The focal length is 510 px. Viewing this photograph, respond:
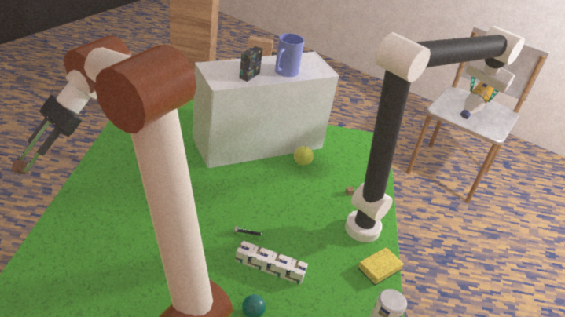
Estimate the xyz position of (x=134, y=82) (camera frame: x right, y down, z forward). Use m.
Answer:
(-0.205, -0.105, 0.705)

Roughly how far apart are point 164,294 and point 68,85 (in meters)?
0.54

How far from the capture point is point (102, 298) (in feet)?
3.97

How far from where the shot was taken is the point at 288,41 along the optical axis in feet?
5.21

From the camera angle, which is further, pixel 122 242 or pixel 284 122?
pixel 284 122

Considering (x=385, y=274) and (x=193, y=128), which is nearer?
(x=385, y=274)

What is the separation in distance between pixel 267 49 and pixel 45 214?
59.01 inches

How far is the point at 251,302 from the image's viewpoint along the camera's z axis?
3.927 feet

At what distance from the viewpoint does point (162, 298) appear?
123.5cm

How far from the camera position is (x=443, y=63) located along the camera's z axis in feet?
3.90

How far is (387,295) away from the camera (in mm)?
1185

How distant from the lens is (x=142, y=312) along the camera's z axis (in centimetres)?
119.7

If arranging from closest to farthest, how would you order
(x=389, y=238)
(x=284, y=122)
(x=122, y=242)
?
(x=122, y=242) → (x=389, y=238) → (x=284, y=122)

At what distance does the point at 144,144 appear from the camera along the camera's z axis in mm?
785

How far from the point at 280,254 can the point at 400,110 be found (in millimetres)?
486

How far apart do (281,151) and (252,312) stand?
2.181ft

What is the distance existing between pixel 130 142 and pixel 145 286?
0.59 m

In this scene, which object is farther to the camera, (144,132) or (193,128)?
(193,128)

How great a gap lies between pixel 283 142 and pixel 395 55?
2.296 ft

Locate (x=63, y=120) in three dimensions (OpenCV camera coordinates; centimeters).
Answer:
(-48.8, -8.5, 112.8)

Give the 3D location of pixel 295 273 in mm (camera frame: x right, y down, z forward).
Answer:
(32, 293, 1307)

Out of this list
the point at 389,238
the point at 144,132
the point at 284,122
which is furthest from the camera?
the point at 284,122

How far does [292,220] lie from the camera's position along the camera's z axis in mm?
1506
